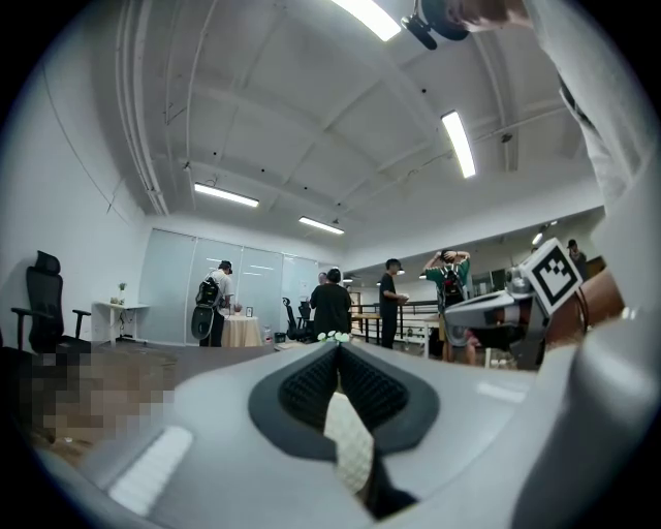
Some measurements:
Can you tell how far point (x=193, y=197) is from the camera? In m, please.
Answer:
~2.450 metres
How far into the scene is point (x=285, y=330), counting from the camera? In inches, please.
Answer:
~142.6 inches
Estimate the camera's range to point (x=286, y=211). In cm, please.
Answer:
~431.9 centimetres
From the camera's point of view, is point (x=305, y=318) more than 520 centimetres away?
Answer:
no
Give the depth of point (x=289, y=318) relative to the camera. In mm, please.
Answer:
~3009 millimetres
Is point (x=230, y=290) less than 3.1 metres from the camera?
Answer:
yes
